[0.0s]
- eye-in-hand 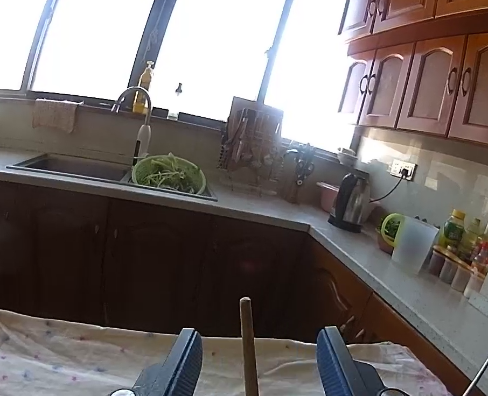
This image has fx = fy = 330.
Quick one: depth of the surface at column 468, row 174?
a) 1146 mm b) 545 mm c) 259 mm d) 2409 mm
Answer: a) 1146 mm
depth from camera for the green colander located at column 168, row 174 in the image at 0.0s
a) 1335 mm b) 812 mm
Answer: a) 1335 mm
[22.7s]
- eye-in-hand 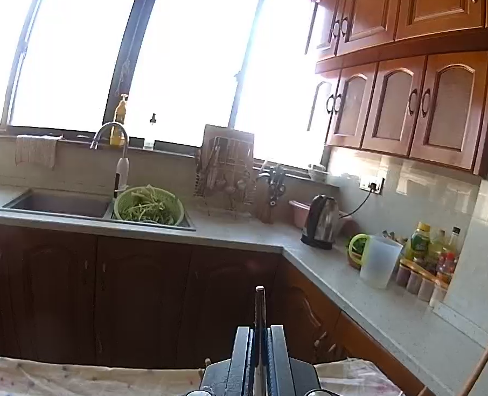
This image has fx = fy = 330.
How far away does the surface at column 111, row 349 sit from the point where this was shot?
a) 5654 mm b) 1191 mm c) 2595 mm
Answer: b) 1191 mm
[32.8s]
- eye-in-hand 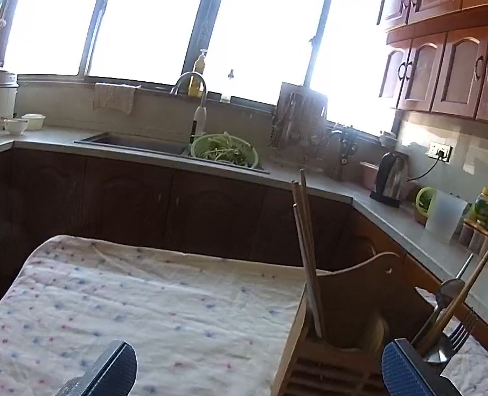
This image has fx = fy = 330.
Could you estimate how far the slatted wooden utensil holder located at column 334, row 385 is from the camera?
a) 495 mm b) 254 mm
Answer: b) 254 mm
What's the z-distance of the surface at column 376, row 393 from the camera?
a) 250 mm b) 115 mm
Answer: a) 250 mm
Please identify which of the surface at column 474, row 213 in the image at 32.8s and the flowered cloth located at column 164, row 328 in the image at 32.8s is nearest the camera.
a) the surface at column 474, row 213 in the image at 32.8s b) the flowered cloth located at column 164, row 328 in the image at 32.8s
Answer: b) the flowered cloth located at column 164, row 328 in the image at 32.8s
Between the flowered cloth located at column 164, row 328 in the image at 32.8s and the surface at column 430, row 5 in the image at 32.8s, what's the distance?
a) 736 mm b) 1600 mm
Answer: b) 1600 mm
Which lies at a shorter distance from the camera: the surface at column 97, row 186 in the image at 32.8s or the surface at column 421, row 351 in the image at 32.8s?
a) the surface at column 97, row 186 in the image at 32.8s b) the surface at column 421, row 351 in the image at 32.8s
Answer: b) the surface at column 421, row 351 in the image at 32.8s
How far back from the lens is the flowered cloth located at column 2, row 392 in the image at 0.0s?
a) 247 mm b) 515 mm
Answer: a) 247 mm
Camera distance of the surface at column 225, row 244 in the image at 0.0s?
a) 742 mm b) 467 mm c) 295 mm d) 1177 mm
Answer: d) 1177 mm
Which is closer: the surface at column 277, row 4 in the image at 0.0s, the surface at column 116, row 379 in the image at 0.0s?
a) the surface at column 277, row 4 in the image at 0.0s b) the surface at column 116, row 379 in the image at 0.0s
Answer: b) the surface at column 116, row 379 in the image at 0.0s
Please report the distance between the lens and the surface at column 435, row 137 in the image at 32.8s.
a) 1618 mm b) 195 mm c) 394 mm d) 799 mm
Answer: a) 1618 mm
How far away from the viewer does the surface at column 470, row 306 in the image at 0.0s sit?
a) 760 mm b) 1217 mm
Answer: a) 760 mm
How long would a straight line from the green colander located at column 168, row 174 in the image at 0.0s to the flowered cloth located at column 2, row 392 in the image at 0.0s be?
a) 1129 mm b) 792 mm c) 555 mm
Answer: a) 1129 mm
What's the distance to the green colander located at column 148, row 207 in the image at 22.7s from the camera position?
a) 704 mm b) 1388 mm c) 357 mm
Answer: b) 1388 mm
